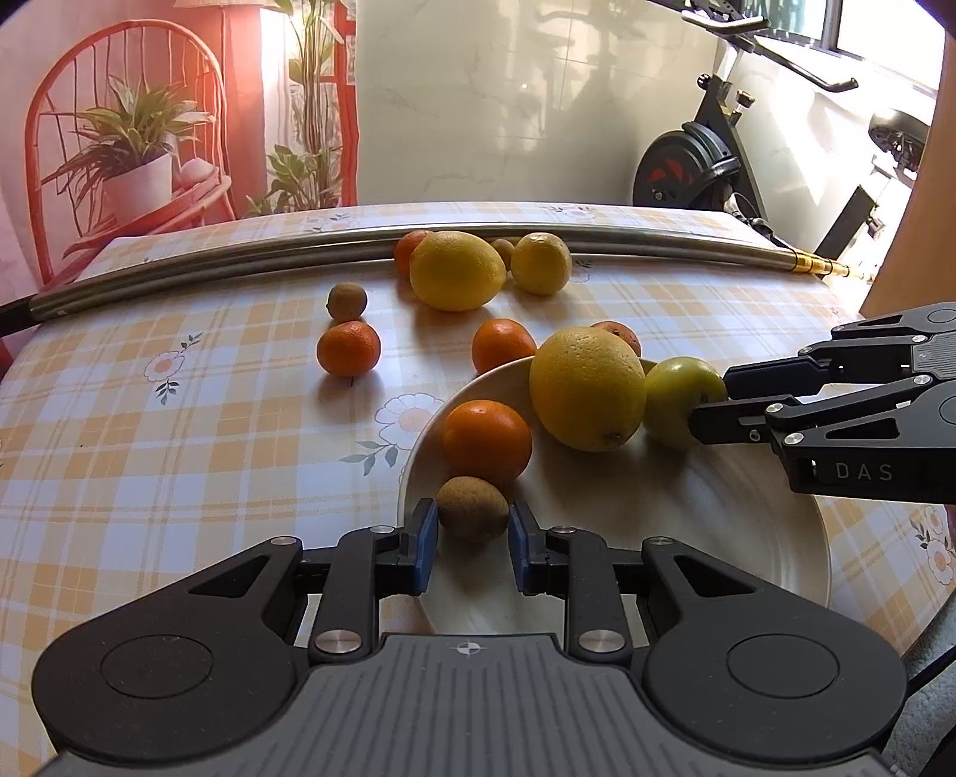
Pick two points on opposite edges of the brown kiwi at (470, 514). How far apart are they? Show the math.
Physical span ≈ 2.2 cm
Edge pixels: (462, 538), (482, 480)
Span in the image = √((482 − 462)² + (538 − 480)²) = 61 px
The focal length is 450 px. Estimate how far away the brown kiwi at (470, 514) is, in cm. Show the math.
Depth = focal length × physical span / span in the image = 450 × 2.2 / 61 = 16.2 cm
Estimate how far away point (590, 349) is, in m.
0.190
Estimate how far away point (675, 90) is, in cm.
119.8
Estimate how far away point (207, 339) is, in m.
0.267
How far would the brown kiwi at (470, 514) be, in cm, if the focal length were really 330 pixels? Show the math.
Depth = focal length × physical span / span in the image = 330 × 2.2 / 61 = 11.9 cm
